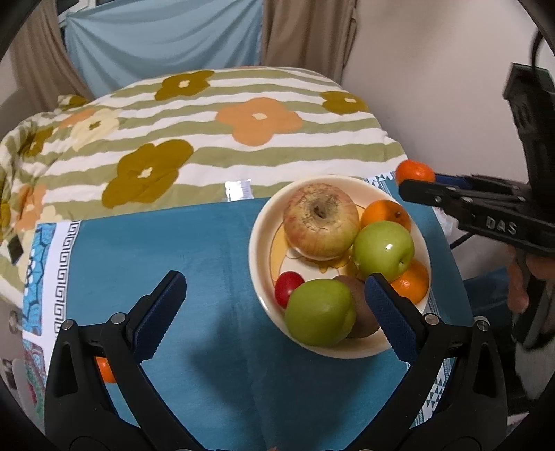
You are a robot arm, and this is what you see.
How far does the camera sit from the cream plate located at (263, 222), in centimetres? 20.4
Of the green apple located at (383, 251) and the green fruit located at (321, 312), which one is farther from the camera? green apple
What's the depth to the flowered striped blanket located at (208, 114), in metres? 0.657
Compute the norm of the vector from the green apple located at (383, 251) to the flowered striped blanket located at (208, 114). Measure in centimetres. 70.3
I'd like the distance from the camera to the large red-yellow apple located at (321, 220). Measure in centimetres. 17.5
